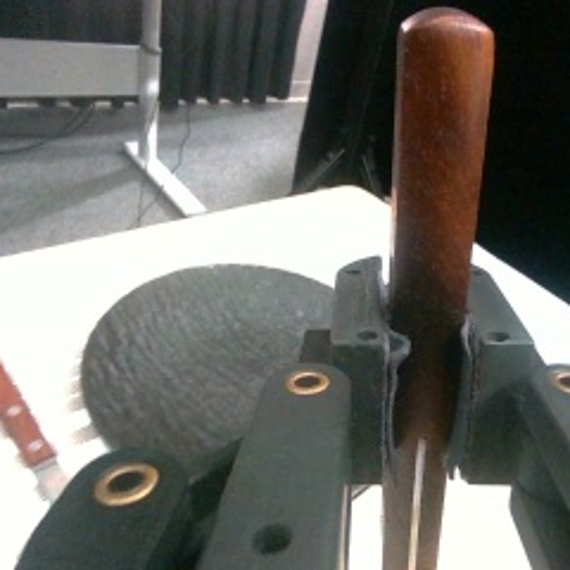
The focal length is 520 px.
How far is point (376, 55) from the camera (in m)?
1.337
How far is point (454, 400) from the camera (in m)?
0.088
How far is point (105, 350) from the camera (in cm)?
31.2
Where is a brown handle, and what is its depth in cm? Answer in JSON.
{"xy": [447, 41], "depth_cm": 6.9}
